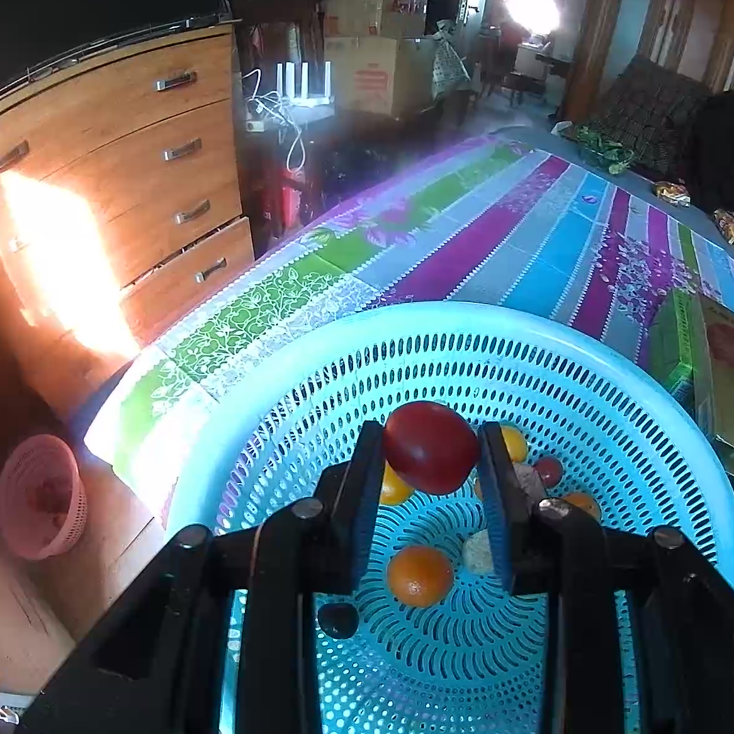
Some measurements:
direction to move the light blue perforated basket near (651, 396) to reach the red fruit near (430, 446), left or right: left
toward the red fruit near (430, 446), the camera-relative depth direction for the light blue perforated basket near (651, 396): closer
